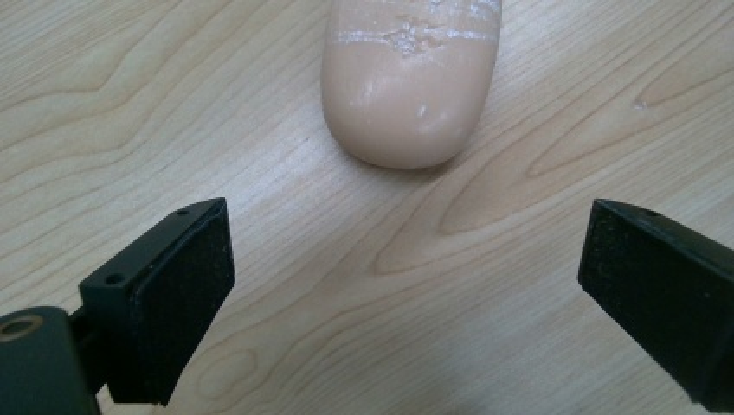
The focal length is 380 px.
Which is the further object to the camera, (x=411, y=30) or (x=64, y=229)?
(x=64, y=229)

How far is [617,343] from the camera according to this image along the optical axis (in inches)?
5.48

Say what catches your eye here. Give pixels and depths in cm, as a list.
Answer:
- peach-coloured soap bar (407, 89): 11.7 cm

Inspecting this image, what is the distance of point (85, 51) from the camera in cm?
14.8

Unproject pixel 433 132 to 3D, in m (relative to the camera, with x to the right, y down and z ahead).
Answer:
(0.021, -0.024, 0.120)

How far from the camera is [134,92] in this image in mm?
147

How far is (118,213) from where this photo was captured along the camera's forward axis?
146mm

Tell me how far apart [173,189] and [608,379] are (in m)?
0.180

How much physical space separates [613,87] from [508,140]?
46 millimetres

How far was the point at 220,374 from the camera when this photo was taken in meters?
0.143

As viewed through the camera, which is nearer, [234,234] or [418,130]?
[418,130]

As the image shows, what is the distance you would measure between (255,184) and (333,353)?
7.1 centimetres

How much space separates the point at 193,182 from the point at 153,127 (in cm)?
2.7

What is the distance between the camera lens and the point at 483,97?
12.4 cm

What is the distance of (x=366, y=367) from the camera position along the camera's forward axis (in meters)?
0.142

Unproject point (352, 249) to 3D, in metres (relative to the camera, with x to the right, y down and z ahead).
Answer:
(-0.006, 0.016, 0.142)

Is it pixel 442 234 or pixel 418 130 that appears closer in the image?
pixel 418 130

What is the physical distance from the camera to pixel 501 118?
0.469ft
